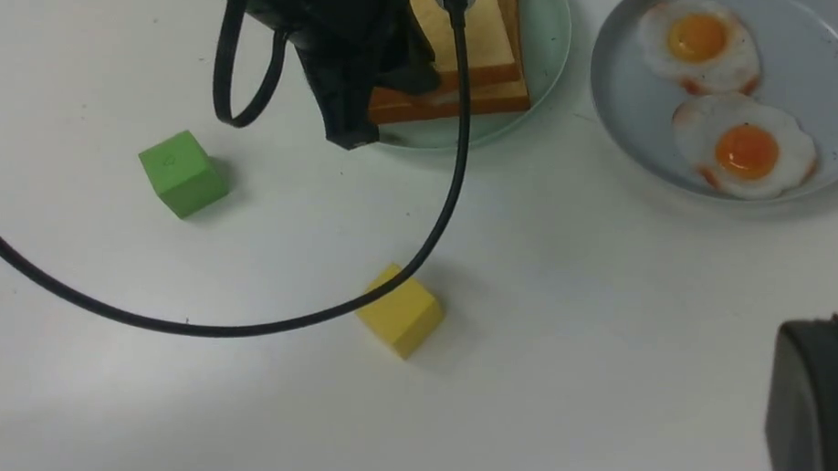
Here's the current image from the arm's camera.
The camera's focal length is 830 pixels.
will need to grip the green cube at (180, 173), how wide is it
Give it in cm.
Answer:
About 3.7 cm.
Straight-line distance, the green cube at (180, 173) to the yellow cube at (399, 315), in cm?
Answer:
About 16.7 cm.
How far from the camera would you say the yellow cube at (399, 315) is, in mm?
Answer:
About 453 mm.
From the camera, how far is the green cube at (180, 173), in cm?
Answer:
About 50.3 cm.
